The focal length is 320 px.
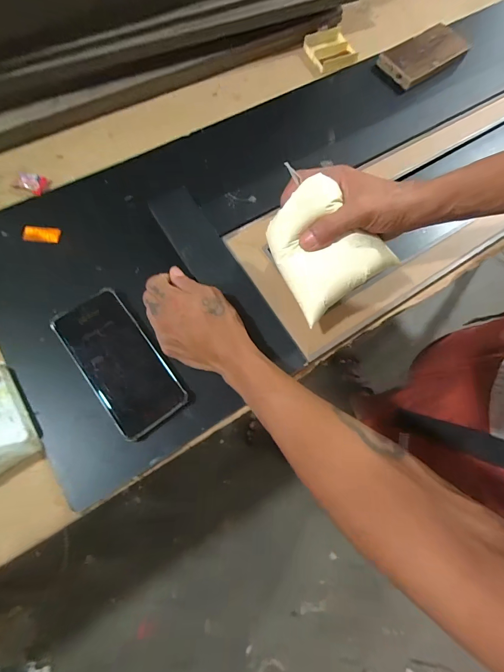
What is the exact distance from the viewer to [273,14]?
48.5cm

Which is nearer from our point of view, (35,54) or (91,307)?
(91,307)

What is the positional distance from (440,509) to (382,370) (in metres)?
1.151

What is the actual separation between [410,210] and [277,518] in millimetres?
1121

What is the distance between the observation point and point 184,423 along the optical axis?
1.153ft

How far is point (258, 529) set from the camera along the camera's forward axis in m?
1.098

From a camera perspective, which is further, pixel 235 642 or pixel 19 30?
pixel 235 642

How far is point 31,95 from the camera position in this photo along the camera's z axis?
436 mm

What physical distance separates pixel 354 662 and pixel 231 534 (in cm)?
52.4

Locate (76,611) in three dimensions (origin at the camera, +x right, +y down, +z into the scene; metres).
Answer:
(-0.528, 0.826, 0.961)

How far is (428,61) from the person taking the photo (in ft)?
1.768

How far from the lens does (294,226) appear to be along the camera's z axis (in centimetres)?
31.1

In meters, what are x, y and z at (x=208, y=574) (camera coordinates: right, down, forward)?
(-0.138, 0.754, 1.015)

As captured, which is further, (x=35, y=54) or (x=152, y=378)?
(x=35, y=54)

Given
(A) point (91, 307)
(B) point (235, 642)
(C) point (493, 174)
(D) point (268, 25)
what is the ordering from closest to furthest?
1. (C) point (493, 174)
2. (A) point (91, 307)
3. (D) point (268, 25)
4. (B) point (235, 642)

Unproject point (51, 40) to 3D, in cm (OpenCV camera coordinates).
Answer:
(-25.5, -37.5, 40.6)

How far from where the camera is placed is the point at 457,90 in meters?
0.519

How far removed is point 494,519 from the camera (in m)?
0.190

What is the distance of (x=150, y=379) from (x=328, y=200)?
0.853 ft

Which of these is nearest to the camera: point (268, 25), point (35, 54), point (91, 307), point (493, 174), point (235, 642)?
point (493, 174)

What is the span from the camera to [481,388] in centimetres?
44.9

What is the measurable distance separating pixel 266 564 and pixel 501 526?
107.5cm

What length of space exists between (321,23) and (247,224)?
1.334 ft
